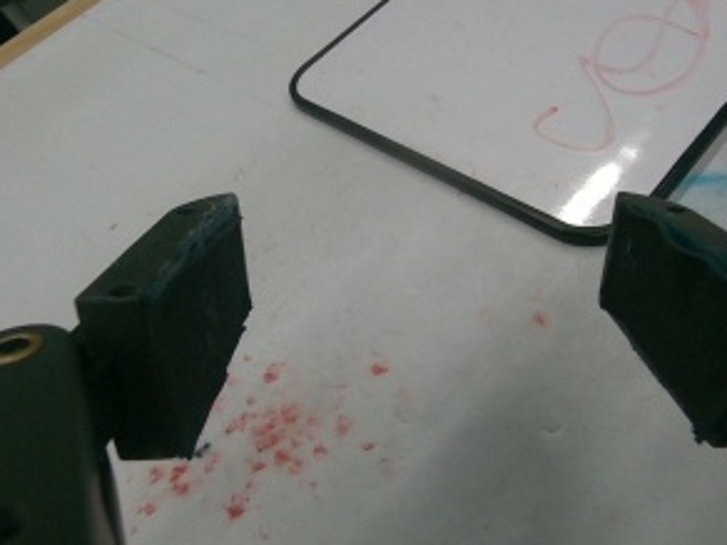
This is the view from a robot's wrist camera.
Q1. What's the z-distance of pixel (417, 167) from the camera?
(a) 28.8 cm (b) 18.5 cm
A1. b

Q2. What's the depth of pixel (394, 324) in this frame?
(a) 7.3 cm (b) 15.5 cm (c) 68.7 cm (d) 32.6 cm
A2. b

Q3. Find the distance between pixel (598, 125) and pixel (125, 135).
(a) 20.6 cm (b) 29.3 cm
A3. a

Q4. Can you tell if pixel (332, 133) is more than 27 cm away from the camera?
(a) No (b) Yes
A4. a

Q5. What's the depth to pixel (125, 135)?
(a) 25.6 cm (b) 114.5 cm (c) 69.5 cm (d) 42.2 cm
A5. a

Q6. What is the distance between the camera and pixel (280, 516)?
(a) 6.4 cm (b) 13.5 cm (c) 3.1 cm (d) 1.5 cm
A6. b

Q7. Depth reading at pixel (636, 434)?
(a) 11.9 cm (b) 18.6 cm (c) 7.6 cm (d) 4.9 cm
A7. a

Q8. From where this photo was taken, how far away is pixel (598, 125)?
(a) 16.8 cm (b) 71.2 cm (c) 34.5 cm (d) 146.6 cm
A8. a

